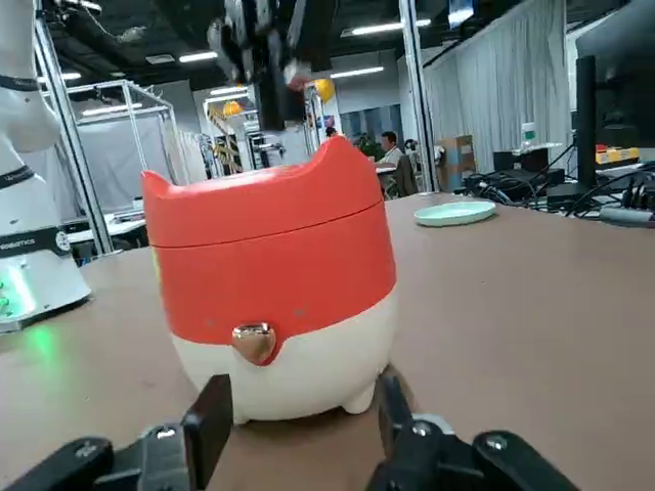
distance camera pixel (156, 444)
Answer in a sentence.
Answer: Pixel (156, 444) is at a depth of 100 millimetres.
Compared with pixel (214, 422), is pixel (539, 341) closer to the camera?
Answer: no
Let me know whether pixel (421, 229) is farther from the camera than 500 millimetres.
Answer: yes
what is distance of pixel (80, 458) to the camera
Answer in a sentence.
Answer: Relative to the camera, pixel (80, 458) sits at a depth of 95 millimetres.
